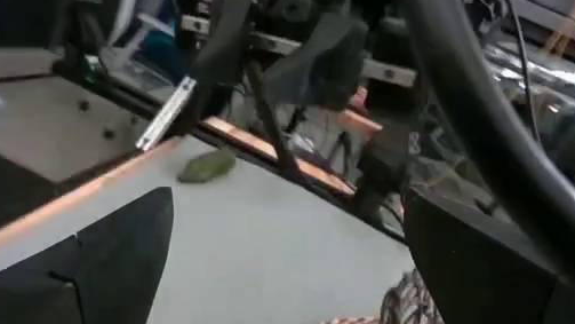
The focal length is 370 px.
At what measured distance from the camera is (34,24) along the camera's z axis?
277.7cm

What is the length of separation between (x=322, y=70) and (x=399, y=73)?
0.051 meters

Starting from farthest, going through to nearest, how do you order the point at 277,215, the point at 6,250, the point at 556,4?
the point at 556,4 → the point at 277,215 → the point at 6,250

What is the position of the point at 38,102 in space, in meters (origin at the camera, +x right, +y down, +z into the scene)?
(-1.595, -0.379, 2.230)

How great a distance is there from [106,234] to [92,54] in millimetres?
732

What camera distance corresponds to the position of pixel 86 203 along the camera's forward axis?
394 millimetres

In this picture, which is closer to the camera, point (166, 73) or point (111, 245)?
point (111, 245)

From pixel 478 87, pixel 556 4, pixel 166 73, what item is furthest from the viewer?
pixel 556 4

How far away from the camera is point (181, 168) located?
21.69 inches

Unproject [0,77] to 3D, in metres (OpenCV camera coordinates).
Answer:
(-1.943, -0.570, 2.326)

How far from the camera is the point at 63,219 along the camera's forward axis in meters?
0.357

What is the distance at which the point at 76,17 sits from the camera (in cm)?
65.1

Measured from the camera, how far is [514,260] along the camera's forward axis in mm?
70

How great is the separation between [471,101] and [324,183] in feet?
2.160

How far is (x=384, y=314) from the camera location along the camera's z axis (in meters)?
0.276

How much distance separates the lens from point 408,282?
1.036 ft

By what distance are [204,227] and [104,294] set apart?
1.295 feet

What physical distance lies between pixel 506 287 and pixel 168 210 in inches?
3.04

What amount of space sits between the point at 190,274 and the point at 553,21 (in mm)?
4603

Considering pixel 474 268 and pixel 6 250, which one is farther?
pixel 6 250

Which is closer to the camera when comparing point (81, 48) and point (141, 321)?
point (141, 321)

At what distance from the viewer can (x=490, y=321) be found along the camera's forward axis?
0.077 metres

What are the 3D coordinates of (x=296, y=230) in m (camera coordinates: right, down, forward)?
(0.012, 0.097, 0.536)
